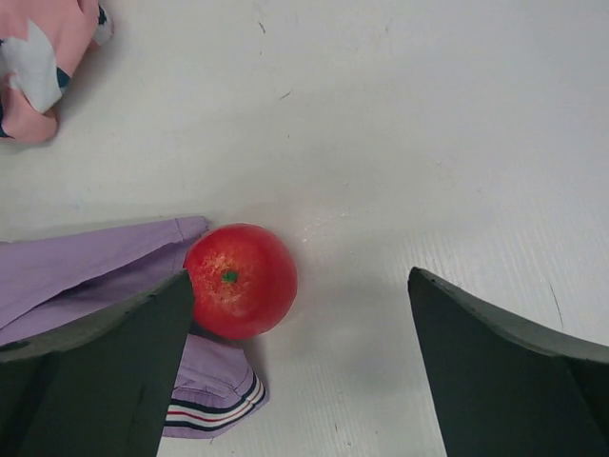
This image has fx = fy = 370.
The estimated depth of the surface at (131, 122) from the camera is 0.328 m.
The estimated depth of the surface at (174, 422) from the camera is 0.264 m.
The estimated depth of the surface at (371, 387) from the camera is 0.261 m.
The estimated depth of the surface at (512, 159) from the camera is 0.264 m.
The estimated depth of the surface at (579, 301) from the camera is 0.243 m.
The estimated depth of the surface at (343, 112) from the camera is 0.293 m.
